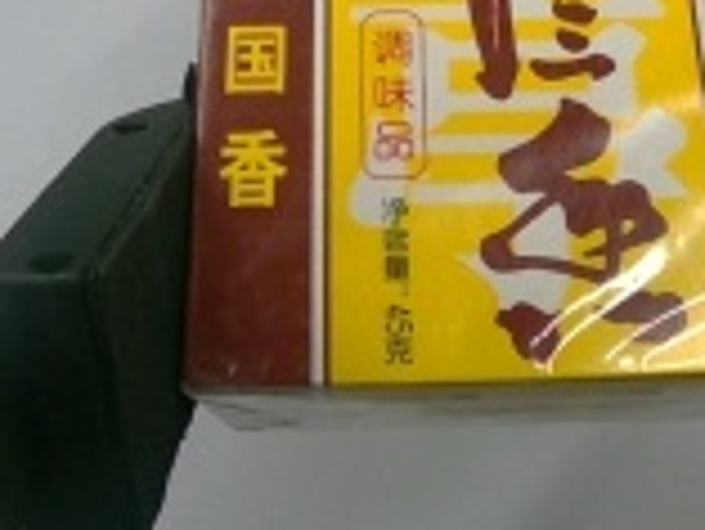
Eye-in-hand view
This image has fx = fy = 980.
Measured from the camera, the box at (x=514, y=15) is 0.08 m away.
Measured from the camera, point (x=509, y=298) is 0.08 m away.
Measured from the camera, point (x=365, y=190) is 0.08 m away.
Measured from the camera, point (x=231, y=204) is 0.08 m away.
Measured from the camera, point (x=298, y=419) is 0.09 m away.
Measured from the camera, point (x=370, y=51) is 0.08 m away.
